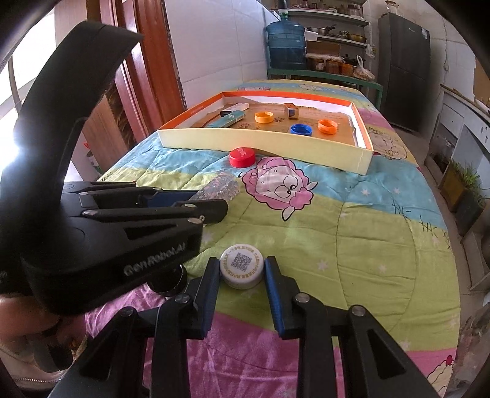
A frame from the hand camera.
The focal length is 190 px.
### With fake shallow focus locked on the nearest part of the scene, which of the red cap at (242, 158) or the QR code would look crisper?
the QR code

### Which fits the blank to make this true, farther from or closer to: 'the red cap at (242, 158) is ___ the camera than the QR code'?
farther from

